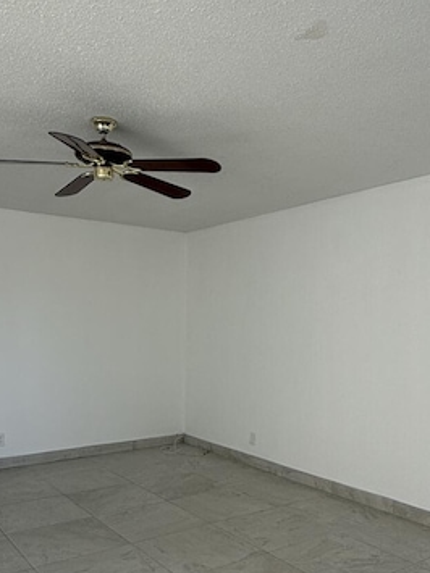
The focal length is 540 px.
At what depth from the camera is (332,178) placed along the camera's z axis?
4157 millimetres

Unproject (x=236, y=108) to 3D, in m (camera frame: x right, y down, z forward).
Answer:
(0.13, -0.89, 2.95)

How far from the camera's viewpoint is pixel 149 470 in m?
5.22

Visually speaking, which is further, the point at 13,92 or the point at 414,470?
the point at 414,470

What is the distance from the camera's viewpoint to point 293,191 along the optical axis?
4569mm

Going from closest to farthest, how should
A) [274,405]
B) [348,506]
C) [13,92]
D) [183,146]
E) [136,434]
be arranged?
[13,92] → [183,146] → [348,506] → [274,405] → [136,434]

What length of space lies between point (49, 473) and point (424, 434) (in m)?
3.46

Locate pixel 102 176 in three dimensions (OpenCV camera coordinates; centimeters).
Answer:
(-61, -57, 313)

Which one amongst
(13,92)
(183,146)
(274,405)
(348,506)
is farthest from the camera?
(274,405)

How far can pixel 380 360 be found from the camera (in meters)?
4.20

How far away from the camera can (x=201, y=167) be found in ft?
9.65

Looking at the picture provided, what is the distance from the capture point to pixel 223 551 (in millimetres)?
3271

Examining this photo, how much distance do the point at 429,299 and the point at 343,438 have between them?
4.55 ft

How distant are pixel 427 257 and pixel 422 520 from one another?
76.2 inches

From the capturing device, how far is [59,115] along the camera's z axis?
310 cm

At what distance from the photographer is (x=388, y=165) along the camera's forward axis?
3.81 meters

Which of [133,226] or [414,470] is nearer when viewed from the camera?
[414,470]

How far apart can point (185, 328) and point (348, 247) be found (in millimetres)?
2604

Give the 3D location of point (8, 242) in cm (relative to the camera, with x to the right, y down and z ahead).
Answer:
(-199, -37, 547)

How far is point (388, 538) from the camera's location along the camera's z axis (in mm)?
3470

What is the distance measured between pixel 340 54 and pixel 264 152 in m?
1.27

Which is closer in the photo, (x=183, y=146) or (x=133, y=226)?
(x=183, y=146)

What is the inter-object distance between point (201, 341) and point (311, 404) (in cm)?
185
